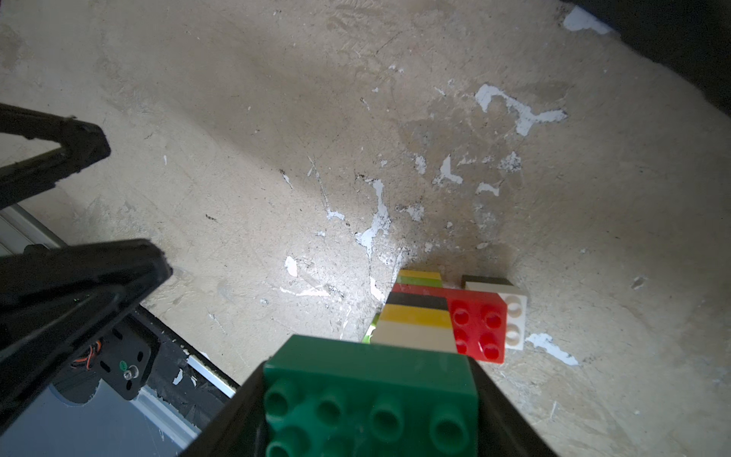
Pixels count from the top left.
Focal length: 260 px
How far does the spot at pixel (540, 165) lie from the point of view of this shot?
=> 7.1 inches.
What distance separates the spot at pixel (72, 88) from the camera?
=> 10.9 inches.
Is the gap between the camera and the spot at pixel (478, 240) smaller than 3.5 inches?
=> No.
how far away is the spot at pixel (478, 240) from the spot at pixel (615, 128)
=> 4.3 inches.
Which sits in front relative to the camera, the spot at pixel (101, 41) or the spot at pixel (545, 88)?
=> The spot at pixel (545, 88).
